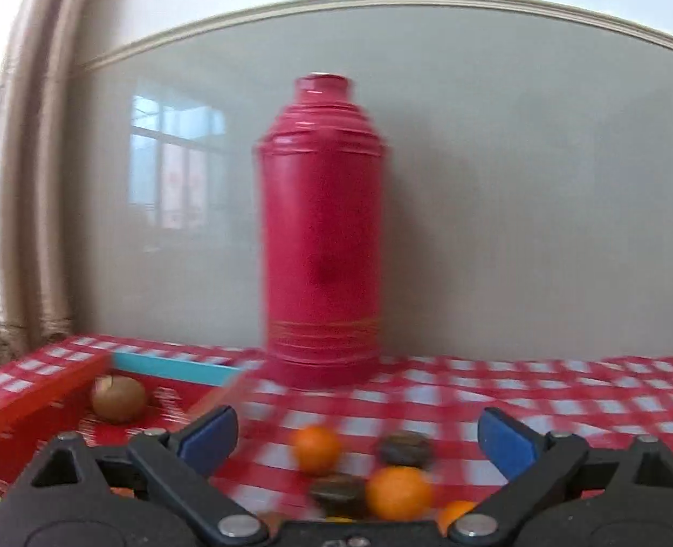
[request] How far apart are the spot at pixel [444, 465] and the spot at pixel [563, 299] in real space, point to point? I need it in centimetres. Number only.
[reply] 35.5
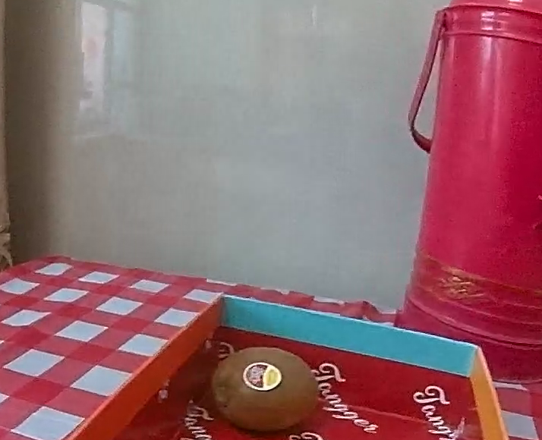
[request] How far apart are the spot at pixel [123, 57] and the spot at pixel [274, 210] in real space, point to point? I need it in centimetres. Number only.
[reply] 24.6
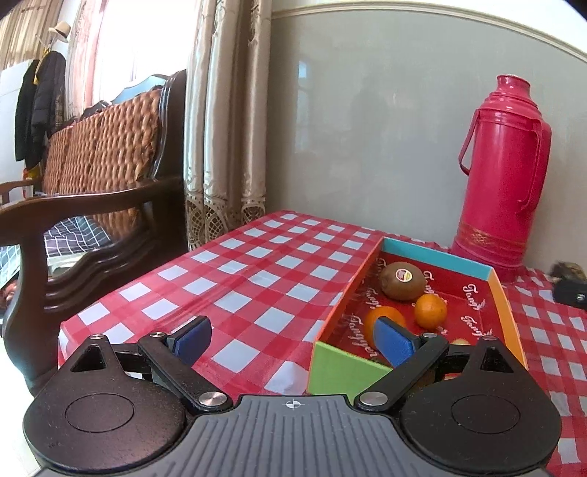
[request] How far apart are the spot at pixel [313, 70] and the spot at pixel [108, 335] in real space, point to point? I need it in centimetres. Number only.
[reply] 67.0
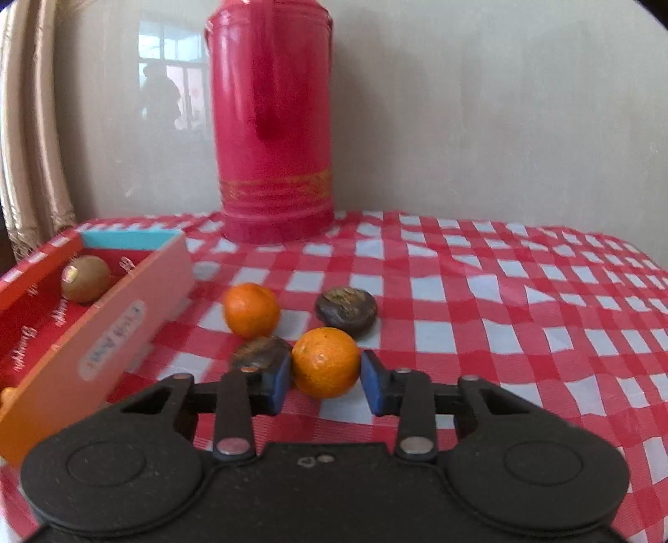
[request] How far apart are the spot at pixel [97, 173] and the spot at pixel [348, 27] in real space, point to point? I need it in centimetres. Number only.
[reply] 58.5
